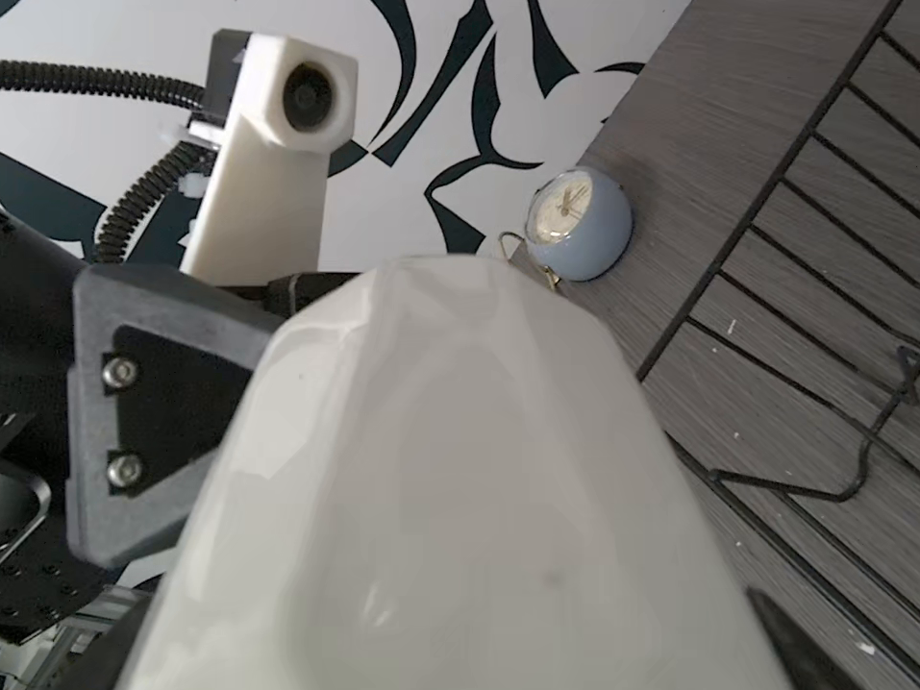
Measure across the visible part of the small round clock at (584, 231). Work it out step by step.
Physical size ≈ 8.9 cm
Edges: (542, 188), (614, 261)
Size in the image = √((614 - 542)² + (261 - 188)²) = 103 px
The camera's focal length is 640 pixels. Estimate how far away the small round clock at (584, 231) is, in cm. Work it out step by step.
Depth = focal length × physical size / size in the image = 640 × 8.9 / 103 = 55.3 cm
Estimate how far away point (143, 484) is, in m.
0.155
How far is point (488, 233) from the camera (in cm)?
71.4
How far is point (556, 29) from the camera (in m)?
0.643
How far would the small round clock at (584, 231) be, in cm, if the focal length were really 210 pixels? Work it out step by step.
Depth = focal length × physical size / size in the image = 210 × 8.9 / 103 = 18.1 cm
